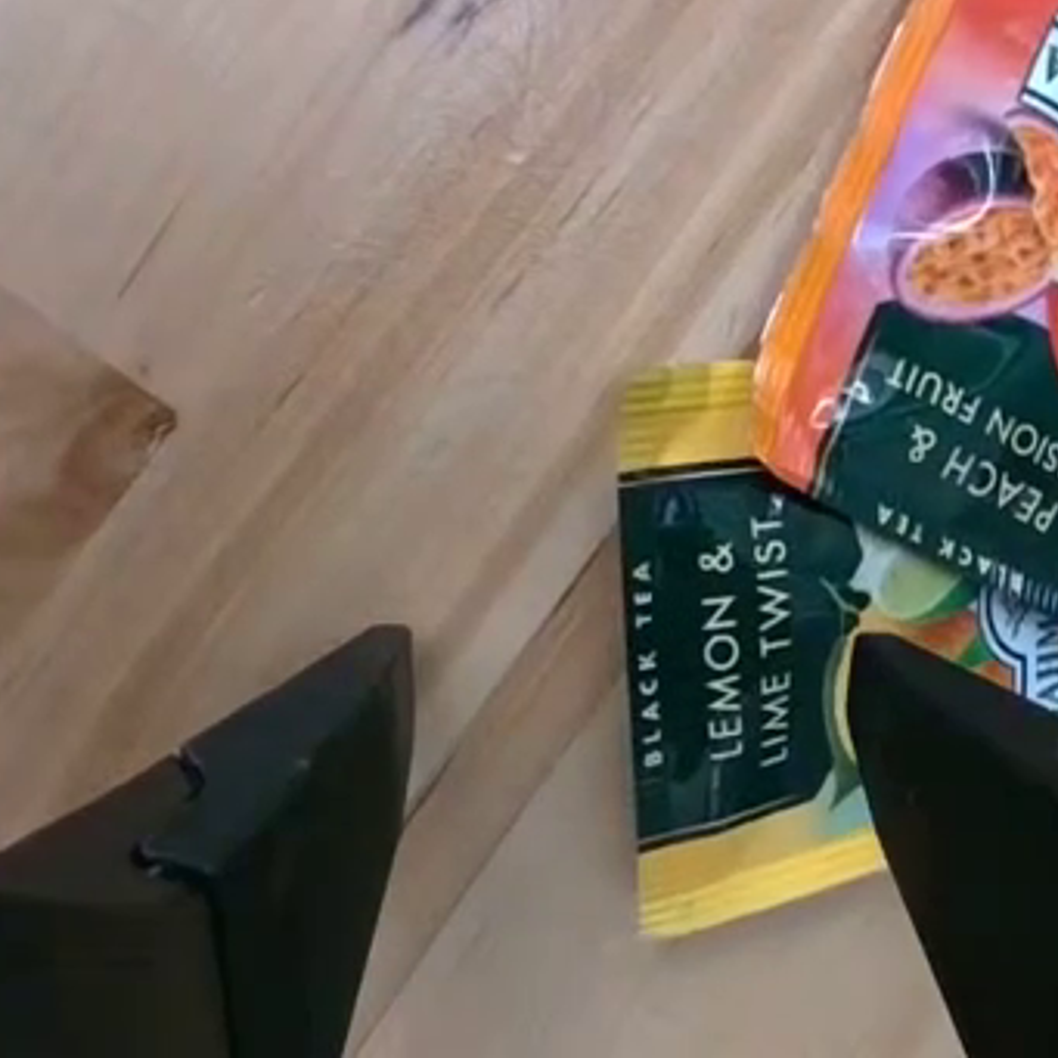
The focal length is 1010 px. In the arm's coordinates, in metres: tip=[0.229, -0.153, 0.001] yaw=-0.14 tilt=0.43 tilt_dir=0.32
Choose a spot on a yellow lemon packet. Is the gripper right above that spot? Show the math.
Yellow lemon packet: pixel (755, 718)
Spot straight below the gripper: (651, 682)
Offset right in the image ≈ 0.013 m
Offset up in the image ≈ -0.005 m
Image right, in the arm's axes = (cos(yaw), sin(yaw)) = (cos(-0.14), sin(-0.14)) = (0.990, -0.140)
Image up, in the arm's axes = (-sin(yaw), cos(yaw)) = (0.140, 0.990)
Move = offset right × image right + offset up × image up = 0.013 × (0.990, -0.140) + (-0.005) × (0.140, 0.990) = (0.012, -0.007) m
Goal = tip + move = (0.229, -0.153) + (0.012, -0.007) = (0.241, -0.160) m
Distance to move = √(0.012² + (-0.007)²) = 0.014 m
Lined up (within 0.02 m)? 0.014 < 0.02, so yes
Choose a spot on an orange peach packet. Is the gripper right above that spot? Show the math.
Orange peach packet: pixel (1019, 283)
Spot straight below the gripper: (651, 682)
Offset right in the image ≈ 0.044 m
Offset up in the image ≈ 0.043 m
Image right, in the arm's axes = (cos(yaw), sin(yaw)) = (cos(-0.14), sin(-0.14)) = (0.990, -0.140)
Image up, in the arm's axes = (-sin(yaw), cos(yaw)) = (0.140, 0.990)
Move = offset right × image right + offset up × image up = 0.044 × (0.990, -0.140) + 0.043 × (0.140, 0.990) = (0.050, 0.036) m
Goal = tip + move = (0.229, -0.153) + (0.050, 0.036) = (0.279, -0.117) m
Distance to move = √(0.050² + 0.036²) = 0.062 m
Lined up (within 0.02 m)? 0.062 ≥ 0.02, so no
